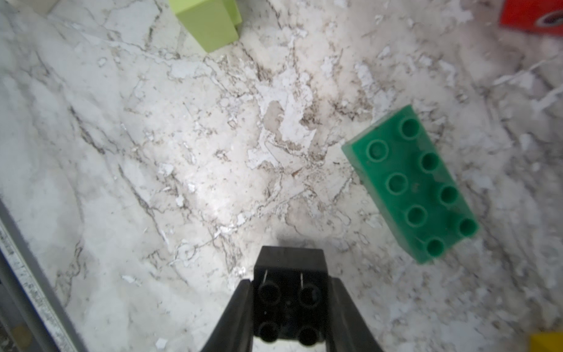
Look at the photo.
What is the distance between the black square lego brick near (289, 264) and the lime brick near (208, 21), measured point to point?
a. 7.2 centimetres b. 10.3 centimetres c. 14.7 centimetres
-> b.
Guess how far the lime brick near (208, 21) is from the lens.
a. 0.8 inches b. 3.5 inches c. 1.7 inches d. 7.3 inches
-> b.
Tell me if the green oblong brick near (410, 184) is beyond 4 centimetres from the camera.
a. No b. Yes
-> b.
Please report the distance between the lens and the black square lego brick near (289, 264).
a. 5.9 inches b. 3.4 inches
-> b.
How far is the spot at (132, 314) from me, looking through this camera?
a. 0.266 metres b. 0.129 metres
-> b.
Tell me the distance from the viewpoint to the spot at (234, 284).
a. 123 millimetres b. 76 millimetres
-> a.
